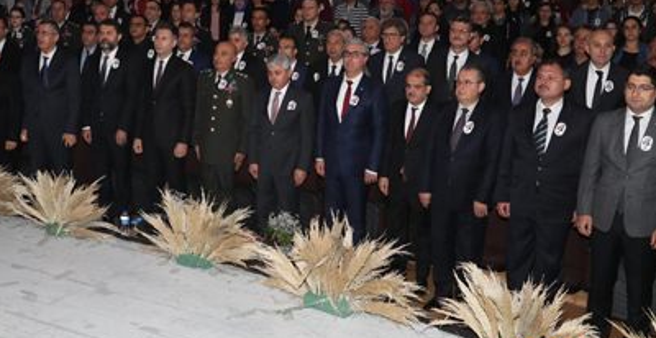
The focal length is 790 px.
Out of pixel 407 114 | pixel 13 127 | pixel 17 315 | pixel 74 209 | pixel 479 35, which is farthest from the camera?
pixel 479 35

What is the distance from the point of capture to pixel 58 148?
570 cm

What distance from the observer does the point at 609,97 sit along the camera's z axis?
507 centimetres

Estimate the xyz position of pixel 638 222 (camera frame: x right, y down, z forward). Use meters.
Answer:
(1.46, 0.25, 3.88)

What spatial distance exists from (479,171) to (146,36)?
131 inches

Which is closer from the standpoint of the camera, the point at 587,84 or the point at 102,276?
the point at 102,276

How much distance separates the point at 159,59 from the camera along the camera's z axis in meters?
5.52

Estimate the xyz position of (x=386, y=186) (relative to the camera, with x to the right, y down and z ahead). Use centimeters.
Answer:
(35, 10, 490)

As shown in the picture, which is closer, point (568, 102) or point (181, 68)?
point (568, 102)

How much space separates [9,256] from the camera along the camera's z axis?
3420 millimetres

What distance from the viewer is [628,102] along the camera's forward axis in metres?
3.87

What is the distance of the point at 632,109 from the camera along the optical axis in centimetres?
388

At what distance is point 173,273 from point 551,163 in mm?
2040

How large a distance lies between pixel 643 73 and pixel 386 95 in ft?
5.53

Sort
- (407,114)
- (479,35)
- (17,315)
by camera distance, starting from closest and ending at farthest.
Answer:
(17,315) → (407,114) → (479,35)

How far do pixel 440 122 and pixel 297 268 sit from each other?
1.56 m

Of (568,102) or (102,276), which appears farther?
(568,102)

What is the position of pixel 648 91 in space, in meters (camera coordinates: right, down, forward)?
(1.48, -0.36, 3.79)

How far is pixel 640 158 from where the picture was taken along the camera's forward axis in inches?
152

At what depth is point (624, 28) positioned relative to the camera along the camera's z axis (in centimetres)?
674

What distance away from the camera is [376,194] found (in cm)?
539

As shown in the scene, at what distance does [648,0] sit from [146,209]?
6.66 metres

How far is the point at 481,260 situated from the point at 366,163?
2.90ft
